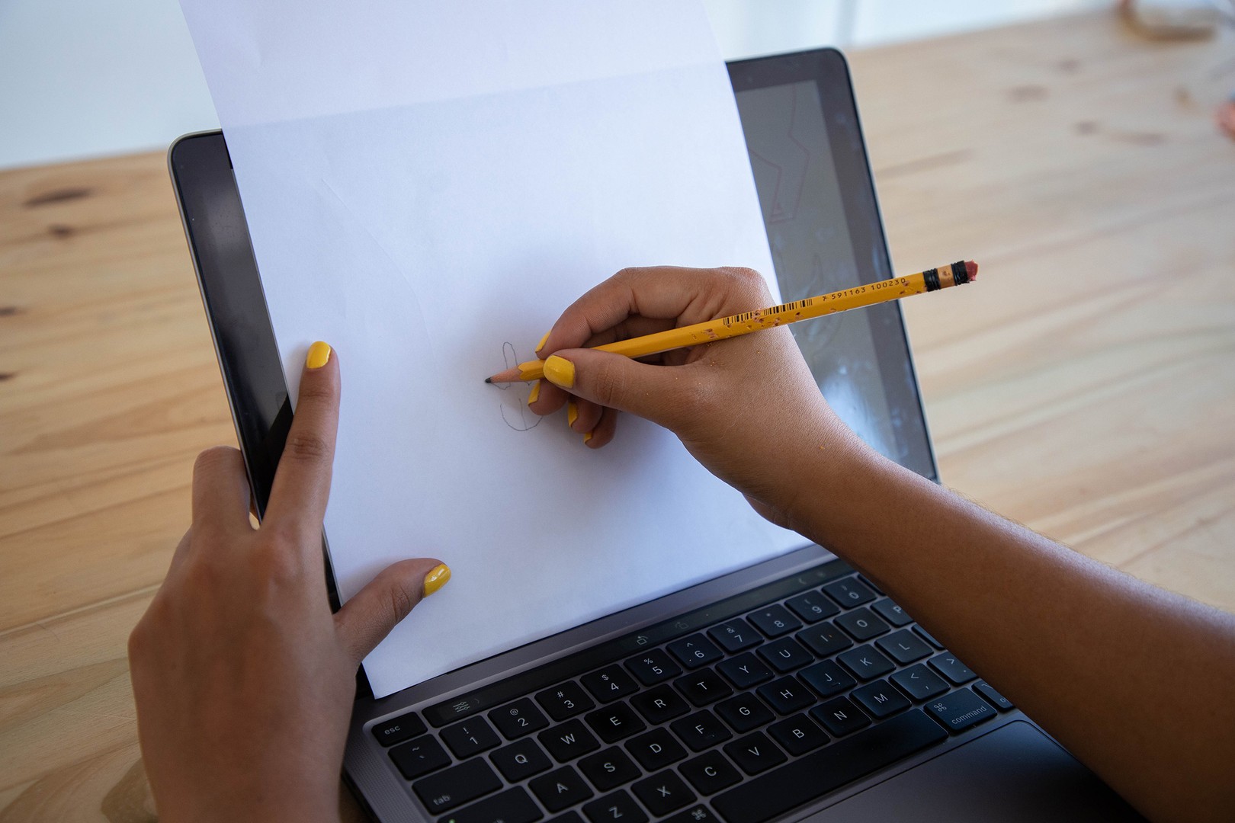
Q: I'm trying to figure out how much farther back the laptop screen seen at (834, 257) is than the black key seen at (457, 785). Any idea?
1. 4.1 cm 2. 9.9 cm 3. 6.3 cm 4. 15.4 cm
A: 4
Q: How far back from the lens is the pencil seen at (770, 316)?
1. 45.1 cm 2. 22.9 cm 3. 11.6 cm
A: 1
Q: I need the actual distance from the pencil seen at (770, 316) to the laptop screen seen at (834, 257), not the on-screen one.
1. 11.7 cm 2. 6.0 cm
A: 1
